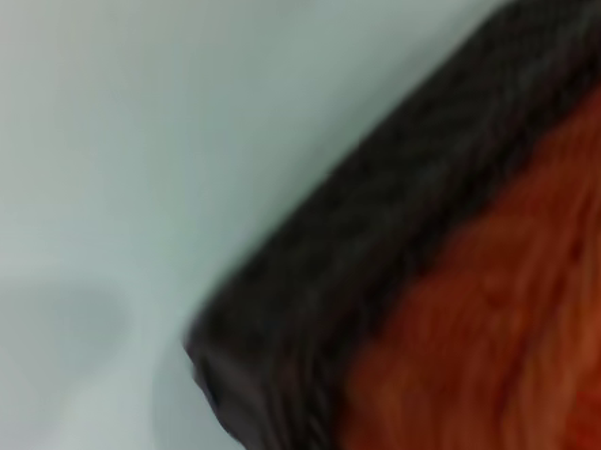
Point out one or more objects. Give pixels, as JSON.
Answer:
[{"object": "orange basket", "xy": [589, 317]}, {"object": "brown basket", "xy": [426, 208]}]

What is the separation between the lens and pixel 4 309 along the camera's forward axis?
259mm

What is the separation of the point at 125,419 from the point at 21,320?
52 mm

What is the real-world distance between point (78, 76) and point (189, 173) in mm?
49

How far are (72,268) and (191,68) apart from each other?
0.253 feet

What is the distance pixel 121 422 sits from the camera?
28.7 centimetres

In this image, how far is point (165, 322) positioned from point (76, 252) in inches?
1.61

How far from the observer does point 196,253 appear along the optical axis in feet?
0.951

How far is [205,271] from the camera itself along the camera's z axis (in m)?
0.293

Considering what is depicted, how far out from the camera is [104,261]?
274 mm

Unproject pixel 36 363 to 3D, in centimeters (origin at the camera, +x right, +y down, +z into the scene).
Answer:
(-8.4, 4.4, 26.8)

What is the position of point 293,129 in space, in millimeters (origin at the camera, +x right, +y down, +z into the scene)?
(-3, -35, 299)

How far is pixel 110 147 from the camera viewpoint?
0.883 feet

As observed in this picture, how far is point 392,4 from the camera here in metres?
0.309

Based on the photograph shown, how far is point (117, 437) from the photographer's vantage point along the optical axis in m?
0.287
